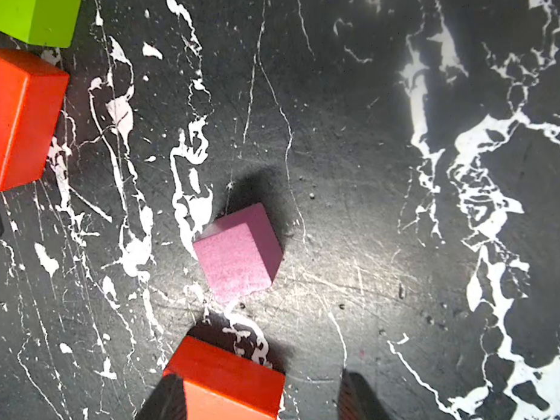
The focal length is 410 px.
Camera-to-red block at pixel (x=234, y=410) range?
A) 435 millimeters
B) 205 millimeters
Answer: B
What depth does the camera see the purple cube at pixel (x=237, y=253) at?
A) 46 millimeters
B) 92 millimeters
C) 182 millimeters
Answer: C
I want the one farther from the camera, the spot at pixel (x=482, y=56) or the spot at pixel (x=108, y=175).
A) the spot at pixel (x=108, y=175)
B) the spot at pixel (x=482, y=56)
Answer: A
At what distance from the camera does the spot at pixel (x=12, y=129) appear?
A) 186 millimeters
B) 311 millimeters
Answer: A
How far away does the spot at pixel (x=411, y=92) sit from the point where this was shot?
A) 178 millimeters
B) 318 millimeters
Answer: A
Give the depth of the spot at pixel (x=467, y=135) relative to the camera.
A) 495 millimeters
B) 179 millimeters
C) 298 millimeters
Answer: B
